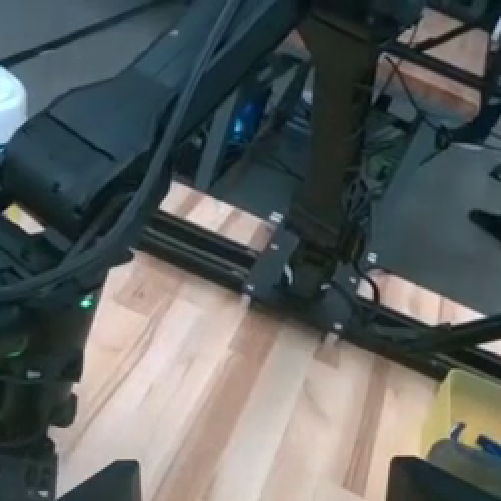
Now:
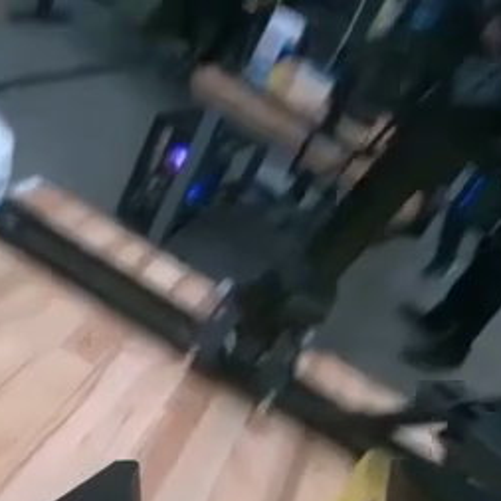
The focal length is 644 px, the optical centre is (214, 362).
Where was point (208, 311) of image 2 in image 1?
[260, 249]
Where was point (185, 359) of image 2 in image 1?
[242, 299]
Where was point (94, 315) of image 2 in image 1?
[142, 266]
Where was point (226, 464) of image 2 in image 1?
[298, 401]
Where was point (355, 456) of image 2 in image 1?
[436, 378]
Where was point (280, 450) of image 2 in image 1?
[355, 380]
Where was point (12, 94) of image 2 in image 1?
[44, 55]
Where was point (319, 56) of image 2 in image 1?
out of view
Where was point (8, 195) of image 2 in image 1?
hidden
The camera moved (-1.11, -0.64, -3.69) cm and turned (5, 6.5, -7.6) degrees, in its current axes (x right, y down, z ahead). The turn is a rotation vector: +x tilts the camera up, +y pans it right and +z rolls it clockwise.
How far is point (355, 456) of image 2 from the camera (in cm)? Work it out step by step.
Same point in image 1: (436, 378)
Lens distortion: small
Corrected for the turn = (436, 378) rotated by (-5, -6.5, 7.6) degrees = (351, 457)
Shift in x = 351 - 355 = -4 px, too small to triangulate
Depth by eye: about 79.1 cm
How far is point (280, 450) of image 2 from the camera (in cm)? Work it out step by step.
Same point in image 1: (355, 380)
Lens distortion: small
Corrected for the turn = (355, 380) rotated by (-5, -6.5, 7.6) degrees = (274, 449)
Shift in x = 274 - 280 = -6 px, too small to triangulate
Depth by eye: about 73.8 cm
